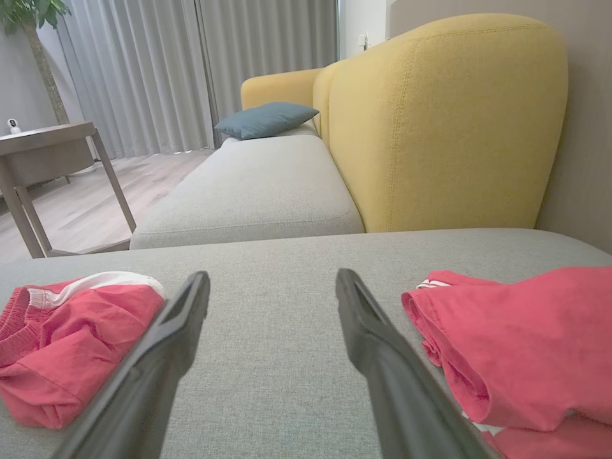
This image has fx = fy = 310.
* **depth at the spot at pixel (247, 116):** 181 centimeters
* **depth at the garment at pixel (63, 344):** 24 centimeters
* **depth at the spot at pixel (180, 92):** 354 centimeters
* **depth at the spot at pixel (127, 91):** 351 centimeters
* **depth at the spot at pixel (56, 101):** 287 centimeters
